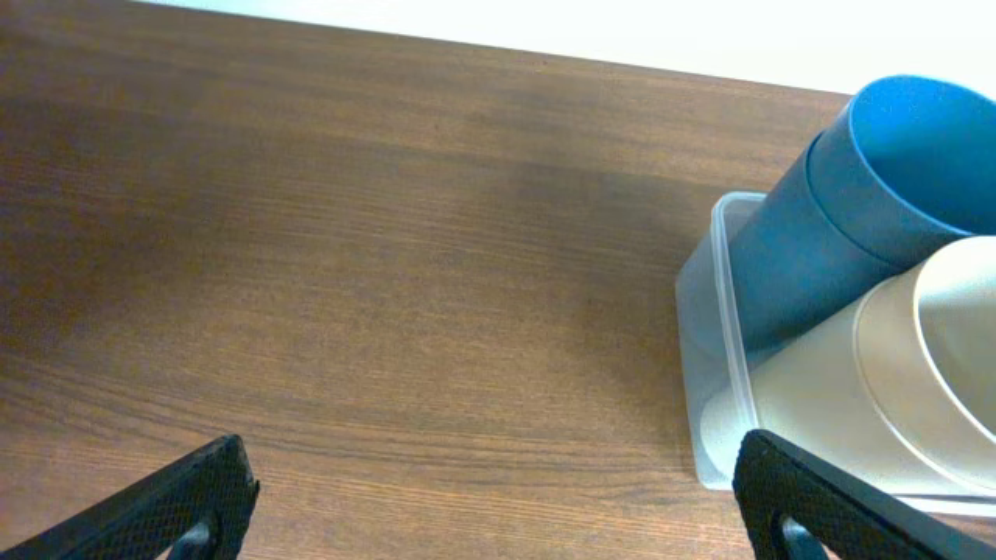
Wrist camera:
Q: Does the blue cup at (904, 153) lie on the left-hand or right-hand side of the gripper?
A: Right
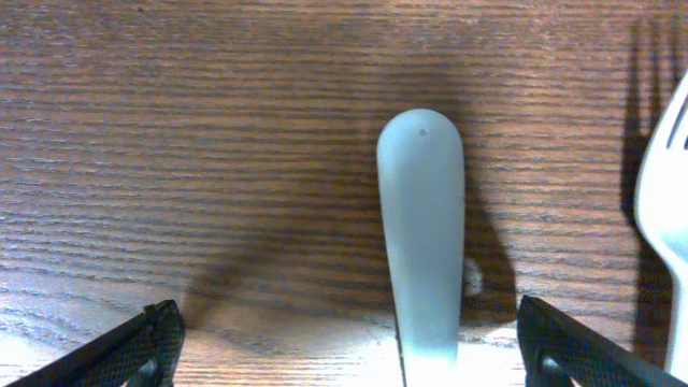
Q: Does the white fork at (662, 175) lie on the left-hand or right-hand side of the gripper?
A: Right
